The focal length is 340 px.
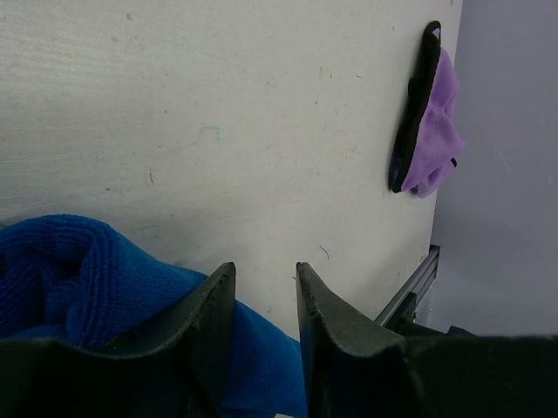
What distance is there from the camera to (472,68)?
1.974 feet

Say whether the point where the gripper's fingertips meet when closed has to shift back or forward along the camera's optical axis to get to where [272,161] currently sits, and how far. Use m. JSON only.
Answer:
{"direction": "forward", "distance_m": 0.051}

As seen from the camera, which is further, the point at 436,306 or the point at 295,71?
the point at 436,306

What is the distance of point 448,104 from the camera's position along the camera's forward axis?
42.1 cm

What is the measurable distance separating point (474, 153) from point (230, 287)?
0.642 metres

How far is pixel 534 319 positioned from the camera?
64.0 centimetres

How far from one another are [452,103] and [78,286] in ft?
1.505

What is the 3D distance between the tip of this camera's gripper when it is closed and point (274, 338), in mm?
34

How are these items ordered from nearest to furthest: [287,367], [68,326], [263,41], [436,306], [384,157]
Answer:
[68,326] < [287,367] < [263,41] < [384,157] < [436,306]

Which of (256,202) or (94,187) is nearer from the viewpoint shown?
(94,187)

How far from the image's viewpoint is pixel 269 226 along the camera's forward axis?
207 millimetres

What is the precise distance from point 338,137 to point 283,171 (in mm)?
76

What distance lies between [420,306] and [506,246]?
198mm

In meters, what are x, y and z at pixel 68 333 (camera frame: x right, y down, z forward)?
(-0.058, 0.032, 0.090)

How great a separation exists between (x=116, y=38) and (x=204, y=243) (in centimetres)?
9.1

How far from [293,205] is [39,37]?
6.15 inches

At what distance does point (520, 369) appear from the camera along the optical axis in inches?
1.25

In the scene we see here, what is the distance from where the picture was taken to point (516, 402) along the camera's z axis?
30 millimetres

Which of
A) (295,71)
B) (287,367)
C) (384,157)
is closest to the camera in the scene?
(287,367)

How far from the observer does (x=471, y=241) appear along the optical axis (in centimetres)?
67.3

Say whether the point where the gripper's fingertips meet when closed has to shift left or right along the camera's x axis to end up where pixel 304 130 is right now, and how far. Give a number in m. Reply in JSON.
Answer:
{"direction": "right", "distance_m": 0.021}

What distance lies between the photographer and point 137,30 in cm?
12.0

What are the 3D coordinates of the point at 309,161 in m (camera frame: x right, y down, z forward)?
(0.017, -0.034, 0.232)

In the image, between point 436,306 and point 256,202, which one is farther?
point 436,306

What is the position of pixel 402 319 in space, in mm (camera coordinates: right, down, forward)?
(169, 154, 486)

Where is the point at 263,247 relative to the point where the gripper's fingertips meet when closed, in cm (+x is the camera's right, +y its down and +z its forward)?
(-0.4, -0.3, 5.7)

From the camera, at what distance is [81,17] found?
105 mm
